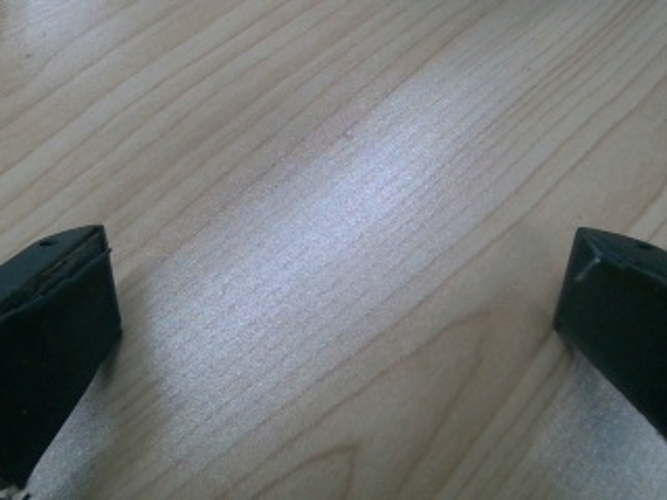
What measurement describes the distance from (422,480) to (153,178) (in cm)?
8.9

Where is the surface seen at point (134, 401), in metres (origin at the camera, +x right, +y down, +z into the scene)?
(-0.040, 0.030, 0.088)

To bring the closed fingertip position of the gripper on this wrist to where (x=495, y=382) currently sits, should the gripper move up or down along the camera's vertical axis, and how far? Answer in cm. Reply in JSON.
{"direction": "down", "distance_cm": 2.5}

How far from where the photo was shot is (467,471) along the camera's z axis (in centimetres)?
8.8

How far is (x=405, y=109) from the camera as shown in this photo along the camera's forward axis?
121 mm

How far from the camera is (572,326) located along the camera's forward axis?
9.1cm

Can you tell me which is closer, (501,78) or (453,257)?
(453,257)

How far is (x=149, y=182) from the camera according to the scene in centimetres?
10.7

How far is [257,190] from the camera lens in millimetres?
108

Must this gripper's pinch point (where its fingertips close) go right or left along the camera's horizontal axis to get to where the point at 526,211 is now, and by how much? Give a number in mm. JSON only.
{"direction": "right", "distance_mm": 43}

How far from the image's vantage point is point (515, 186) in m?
0.11

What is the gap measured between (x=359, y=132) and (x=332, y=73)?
20mm

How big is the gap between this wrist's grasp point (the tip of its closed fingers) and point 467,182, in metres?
0.04

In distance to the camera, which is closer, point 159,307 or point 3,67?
point 159,307

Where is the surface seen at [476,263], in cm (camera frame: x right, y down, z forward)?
(3.2, 0.3, 10.5)

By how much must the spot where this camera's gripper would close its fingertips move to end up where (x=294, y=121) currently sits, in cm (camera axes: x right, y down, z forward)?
(-1.4, -3.5, 0.5)

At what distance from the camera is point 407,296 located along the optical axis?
101mm

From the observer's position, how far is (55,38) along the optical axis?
0.12m

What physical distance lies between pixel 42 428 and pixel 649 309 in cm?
8.9

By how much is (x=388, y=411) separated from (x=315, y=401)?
1.5 centimetres

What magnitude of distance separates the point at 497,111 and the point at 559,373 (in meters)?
0.07

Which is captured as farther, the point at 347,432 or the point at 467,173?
the point at 467,173

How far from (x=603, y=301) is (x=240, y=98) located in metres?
0.09

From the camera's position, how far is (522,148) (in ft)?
0.39

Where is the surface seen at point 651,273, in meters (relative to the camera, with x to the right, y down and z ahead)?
(0.045, 0.003, 0.066)
